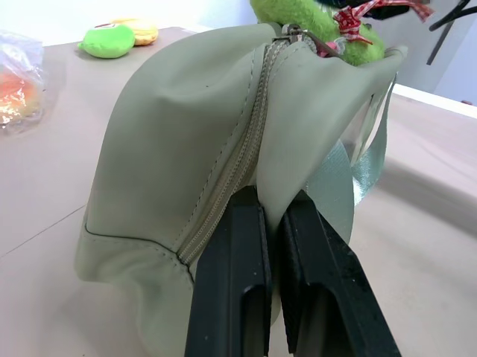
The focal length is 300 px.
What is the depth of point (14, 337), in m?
0.16
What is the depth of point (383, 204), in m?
0.30
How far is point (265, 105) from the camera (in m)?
0.10
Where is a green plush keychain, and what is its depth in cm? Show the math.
Location: (109, 40)
Edge pixels: (83, 41), (134, 41)
Size in the image = 134 − 83 = 51 px
Physical size ≈ 8.6 cm
Distance from the camera = focal length × physical size / size in the image = 300 × 8.6 / 51 = 50.6 cm
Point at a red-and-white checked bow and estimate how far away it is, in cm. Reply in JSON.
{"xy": [348, 16], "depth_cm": 13.5}
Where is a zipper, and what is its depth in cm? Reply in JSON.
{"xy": [237, 172], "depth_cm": 10.1}
